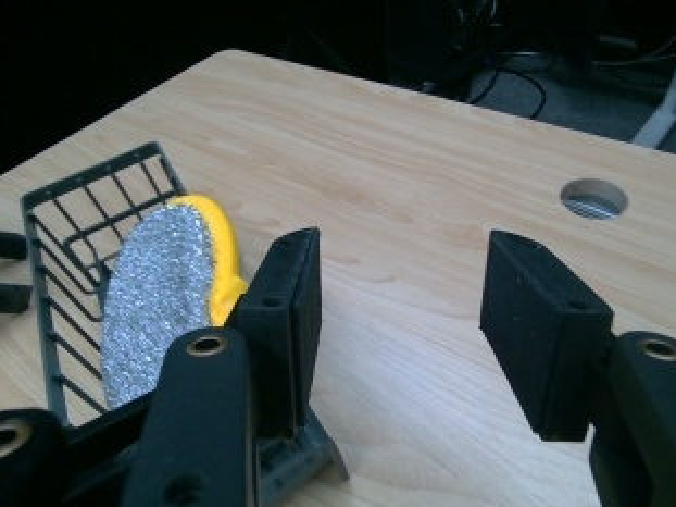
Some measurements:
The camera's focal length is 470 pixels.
### Tell me how far into the scene the point at 609,434 sits, measured from the camera. Roughly is fine.
7 cm.

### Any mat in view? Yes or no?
No.

### At what distance from the camera does the scrubber appear? Roughly is fine.
The scrubber sits about 21 cm away.

### how far away is the point at 170,40 from the camera in this shot
Roughly is fine.
I'd estimate 107 cm.

